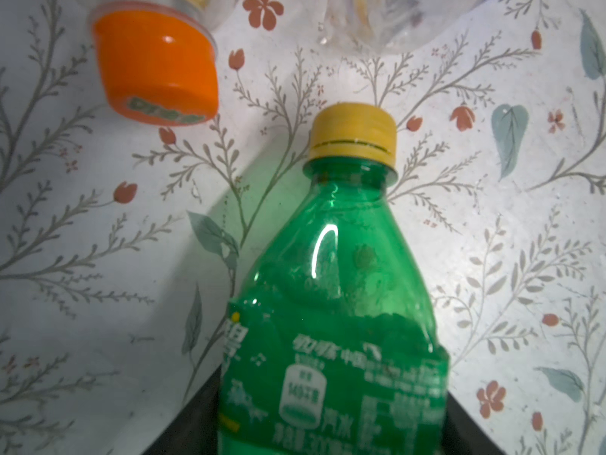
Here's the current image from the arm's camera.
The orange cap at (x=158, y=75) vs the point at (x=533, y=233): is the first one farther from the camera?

No

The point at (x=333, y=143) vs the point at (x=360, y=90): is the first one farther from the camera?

No

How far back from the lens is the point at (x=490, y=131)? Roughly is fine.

Roughly 12 centimeters

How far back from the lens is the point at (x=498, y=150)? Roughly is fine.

Roughly 12 centimeters

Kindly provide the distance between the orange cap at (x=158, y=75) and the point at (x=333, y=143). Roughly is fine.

Roughly 5 centimeters

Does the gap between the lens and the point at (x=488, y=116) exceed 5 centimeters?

Yes

